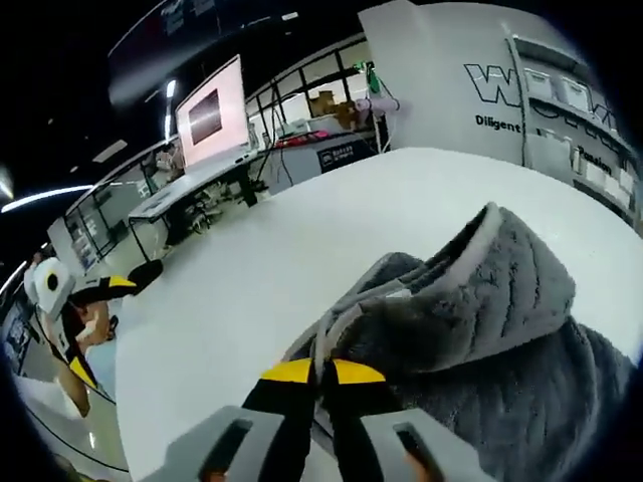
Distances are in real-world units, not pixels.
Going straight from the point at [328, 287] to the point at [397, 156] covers 2ft.
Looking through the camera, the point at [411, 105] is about 6ft away.
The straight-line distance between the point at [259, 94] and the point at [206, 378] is 20ft.
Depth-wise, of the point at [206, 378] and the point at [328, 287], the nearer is the point at [206, 378].
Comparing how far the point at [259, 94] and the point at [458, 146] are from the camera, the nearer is the point at [458, 146].
